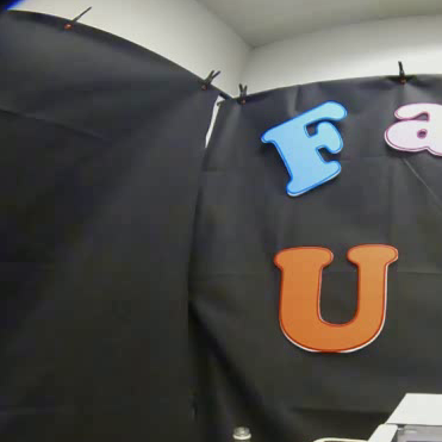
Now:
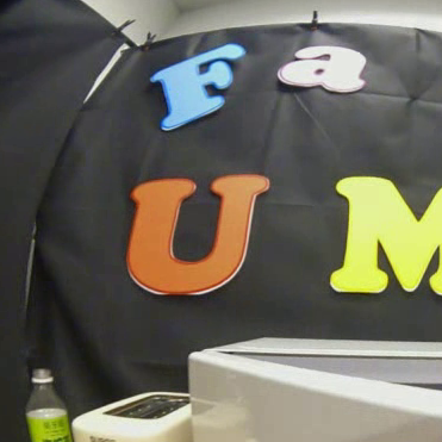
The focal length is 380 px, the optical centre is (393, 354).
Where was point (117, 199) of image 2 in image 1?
[261, 265]
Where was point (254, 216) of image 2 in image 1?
[388, 284]
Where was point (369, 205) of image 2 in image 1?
out of view
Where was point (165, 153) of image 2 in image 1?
[296, 219]
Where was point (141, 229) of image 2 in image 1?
[288, 294]
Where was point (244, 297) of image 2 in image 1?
[383, 353]
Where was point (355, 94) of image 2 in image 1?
out of view
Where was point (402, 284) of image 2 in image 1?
out of view
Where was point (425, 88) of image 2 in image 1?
out of view
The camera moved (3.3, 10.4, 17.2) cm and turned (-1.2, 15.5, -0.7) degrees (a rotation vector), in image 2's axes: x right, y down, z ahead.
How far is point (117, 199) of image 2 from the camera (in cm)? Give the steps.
Match in image 1: (261, 265)
Lens distortion: too large to triangulate
Estimated depth ≈ 61.4 cm
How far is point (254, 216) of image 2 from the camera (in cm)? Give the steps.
Match in image 1: (388, 284)
Lens distortion: too large to triangulate
Estimated depth ≈ 68.9 cm
